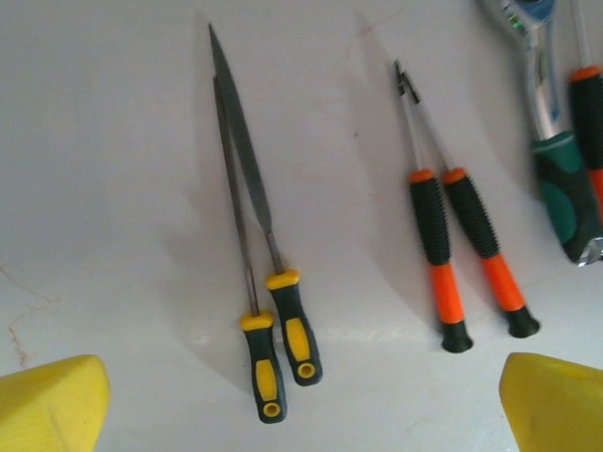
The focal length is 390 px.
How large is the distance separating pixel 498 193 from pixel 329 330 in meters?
0.108

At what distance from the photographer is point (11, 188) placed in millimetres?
176

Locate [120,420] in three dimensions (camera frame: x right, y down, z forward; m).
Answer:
(-0.098, 0.106, 0.208)

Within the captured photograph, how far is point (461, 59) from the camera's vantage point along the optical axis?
17.7 cm

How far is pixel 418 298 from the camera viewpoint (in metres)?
0.203

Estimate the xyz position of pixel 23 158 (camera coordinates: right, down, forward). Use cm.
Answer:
(-12.5, -3.0, 17.3)

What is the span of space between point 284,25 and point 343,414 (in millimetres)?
200

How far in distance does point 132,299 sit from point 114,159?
0.068 metres

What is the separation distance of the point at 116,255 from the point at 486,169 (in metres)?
0.183

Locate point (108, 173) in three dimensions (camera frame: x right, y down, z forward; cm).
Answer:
(-8.8, -2.4, 17.7)

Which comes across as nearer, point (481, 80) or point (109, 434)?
point (481, 80)

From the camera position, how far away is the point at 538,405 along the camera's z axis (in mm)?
80

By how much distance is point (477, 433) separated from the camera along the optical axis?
22.7 centimetres

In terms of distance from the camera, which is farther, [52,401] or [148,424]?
[148,424]

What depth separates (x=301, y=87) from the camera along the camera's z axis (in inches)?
6.88

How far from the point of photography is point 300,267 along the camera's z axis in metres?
0.194

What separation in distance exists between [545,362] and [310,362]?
0.126 meters

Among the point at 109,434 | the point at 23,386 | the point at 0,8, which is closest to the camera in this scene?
the point at 23,386

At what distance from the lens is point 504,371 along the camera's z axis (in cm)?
9.3

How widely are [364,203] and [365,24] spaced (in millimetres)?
79

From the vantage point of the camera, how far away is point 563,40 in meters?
0.178

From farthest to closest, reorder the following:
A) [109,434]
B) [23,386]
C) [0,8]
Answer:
[109,434] > [0,8] > [23,386]
